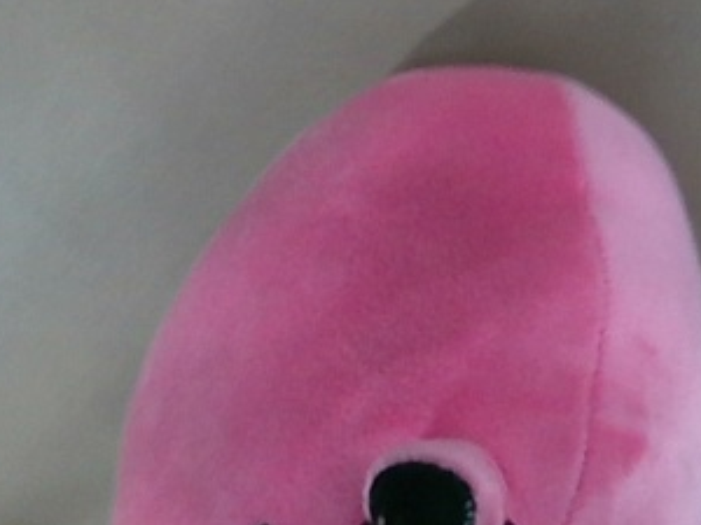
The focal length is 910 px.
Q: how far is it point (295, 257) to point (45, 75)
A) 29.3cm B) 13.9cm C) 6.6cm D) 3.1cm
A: B)
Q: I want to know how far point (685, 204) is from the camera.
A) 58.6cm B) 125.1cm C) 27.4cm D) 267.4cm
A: C)
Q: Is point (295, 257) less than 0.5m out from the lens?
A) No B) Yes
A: B)
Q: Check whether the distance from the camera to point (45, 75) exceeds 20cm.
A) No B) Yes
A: B)
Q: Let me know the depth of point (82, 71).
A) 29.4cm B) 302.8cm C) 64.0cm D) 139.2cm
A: A)
